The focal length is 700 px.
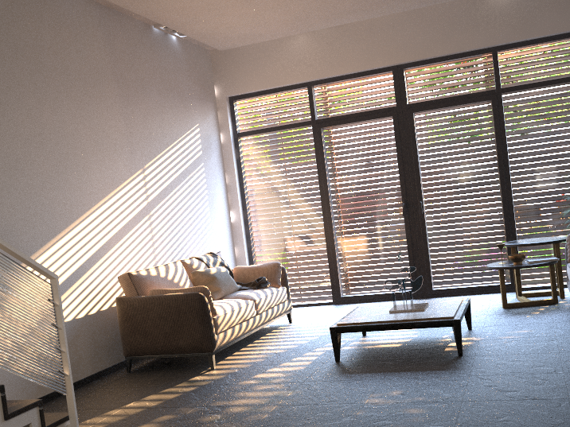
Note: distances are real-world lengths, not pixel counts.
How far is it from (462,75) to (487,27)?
0.60 metres

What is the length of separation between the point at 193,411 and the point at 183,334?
136cm

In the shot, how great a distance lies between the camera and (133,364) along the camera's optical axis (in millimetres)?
6685

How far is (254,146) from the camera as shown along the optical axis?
9.55 m

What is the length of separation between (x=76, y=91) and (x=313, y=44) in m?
3.58

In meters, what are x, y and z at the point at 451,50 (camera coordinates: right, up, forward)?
(1.97, 1.93, 8.53)

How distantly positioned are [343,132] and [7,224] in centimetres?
489

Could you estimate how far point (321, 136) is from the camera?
9169 mm

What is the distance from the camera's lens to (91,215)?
6.43 meters

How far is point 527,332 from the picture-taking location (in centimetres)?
604

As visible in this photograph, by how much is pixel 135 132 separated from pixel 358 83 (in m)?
3.11

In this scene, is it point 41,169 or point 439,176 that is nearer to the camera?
point 41,169

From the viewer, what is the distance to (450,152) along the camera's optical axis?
28.7 ft

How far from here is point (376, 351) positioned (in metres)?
5.98

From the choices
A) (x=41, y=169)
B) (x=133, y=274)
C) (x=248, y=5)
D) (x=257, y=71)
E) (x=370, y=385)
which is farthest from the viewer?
(x=257, y=71)

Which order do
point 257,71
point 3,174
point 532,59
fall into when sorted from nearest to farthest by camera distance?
point 3,174 < point 532,59 < point 257,71

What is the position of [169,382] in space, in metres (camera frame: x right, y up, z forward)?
(-0.94, -1.39, 5.70)

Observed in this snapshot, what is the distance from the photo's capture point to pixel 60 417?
4.32m

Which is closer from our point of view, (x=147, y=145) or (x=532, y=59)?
(x=147, y=145)

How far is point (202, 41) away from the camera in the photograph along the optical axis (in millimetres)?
8522

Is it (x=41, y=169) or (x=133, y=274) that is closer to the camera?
(x=41, y=169)

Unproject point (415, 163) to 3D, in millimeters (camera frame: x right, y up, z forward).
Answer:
(1606, 615, 8803)

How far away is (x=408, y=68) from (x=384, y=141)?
3.03 feet
